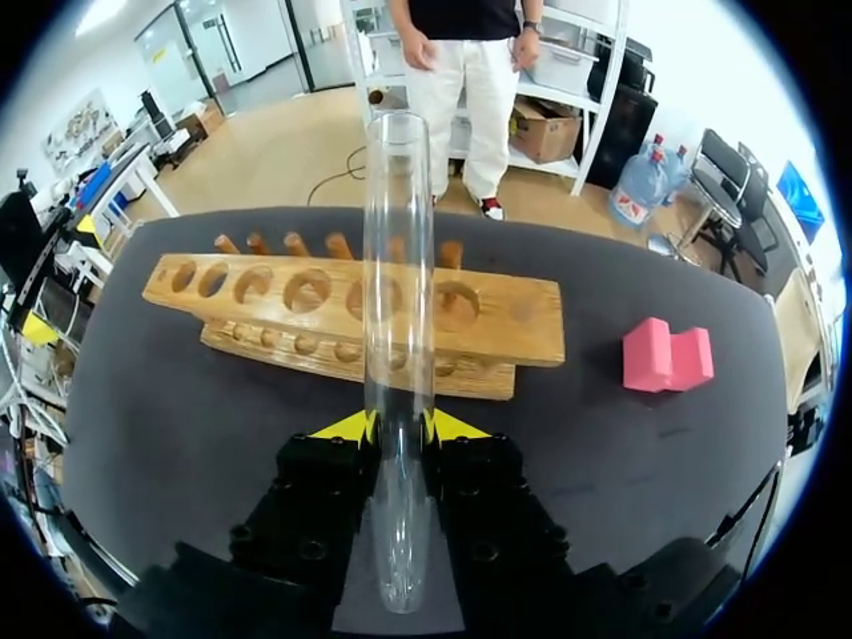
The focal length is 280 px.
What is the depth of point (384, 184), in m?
0.100
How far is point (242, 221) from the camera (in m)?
0.260
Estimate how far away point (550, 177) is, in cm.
135.8
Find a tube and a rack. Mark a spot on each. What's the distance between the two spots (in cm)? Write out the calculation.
Tube: at (397, 212), depth ≈ 9.7 cm
Rack: at (368, 80), depth ≈ 94.4 cm
Difference in the image plane ≈ 101.7 cm
Depth difference = 94.4 - 9.7 = 84.7 cm
Total distance = √(difference in the image plane² + depth difference²) = √(101.7² + 84.7²) = 132.4 cm
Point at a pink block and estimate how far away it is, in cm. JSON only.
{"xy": [646, 342], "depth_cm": 14.1}
